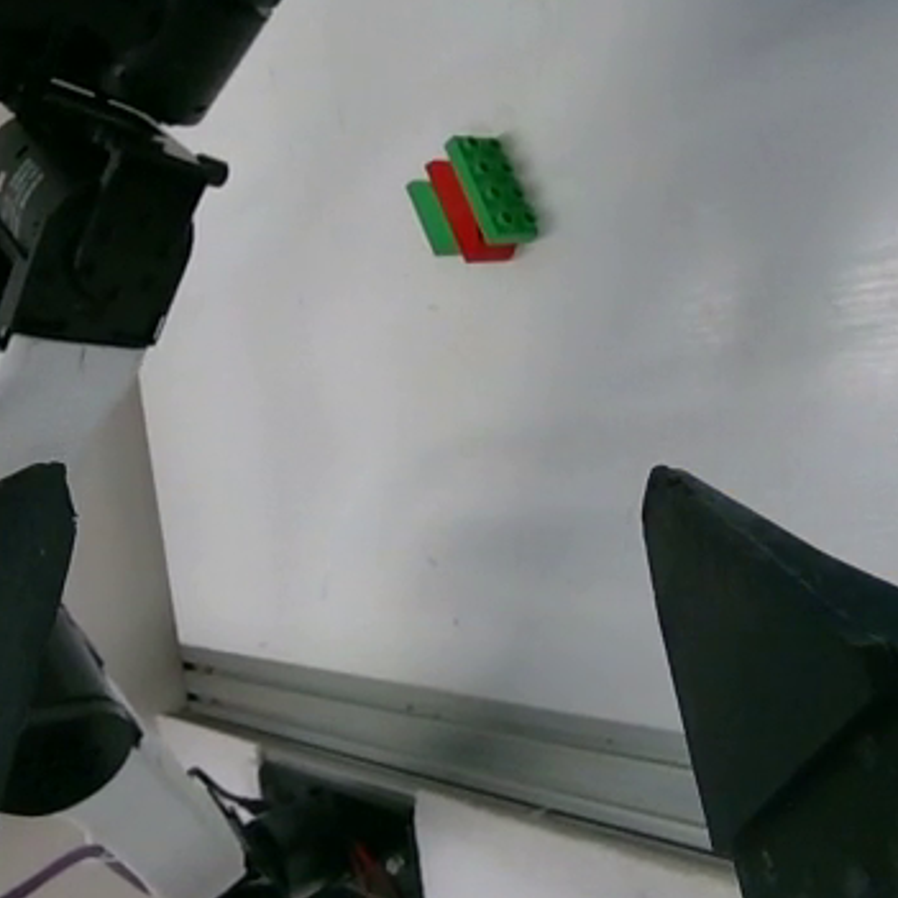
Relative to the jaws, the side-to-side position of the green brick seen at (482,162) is 5.1cm to the right.
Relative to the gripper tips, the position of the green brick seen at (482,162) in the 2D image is higher.
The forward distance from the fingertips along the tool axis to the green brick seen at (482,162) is 34.5cm.
